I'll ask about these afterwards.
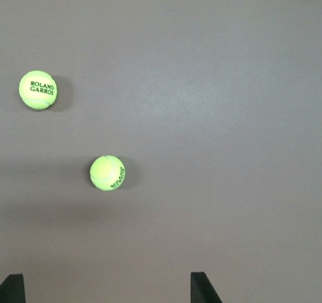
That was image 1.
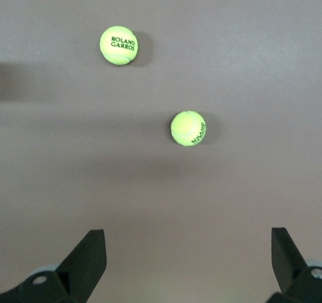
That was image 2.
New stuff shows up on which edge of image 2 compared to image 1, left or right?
Left.
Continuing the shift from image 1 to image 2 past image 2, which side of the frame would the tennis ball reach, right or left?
Right.
